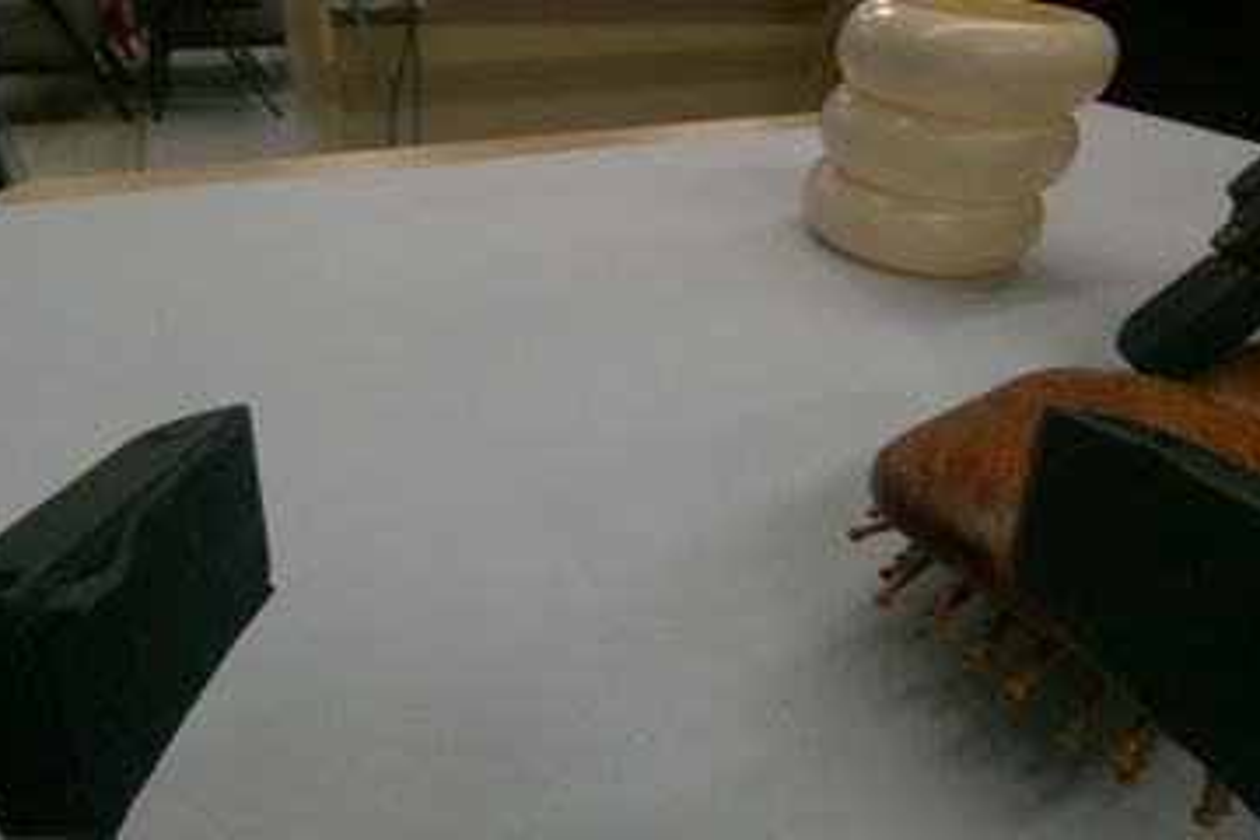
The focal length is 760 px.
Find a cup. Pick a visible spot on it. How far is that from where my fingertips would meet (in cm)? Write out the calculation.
Where the fingertips would meet: pixel (624, 433), depth ≈ 11.2 cm
Cup: pixel (960, 141), depth ≈ 29.1 cm
Ahead = object depth - fingertip depth = 29.1 - 11.2 = 17.9 cm
Right of the fingertips ≈ 14.6 cm
Down from the fingertips ≈ -11.0 cm
Straight-line distance = √(ahead² + right² + down²) = √(17.9² + 14.6² + (-11.0)²) = 25.6 cm
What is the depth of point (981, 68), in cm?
27.6
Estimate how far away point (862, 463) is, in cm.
22.0
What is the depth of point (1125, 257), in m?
0.359
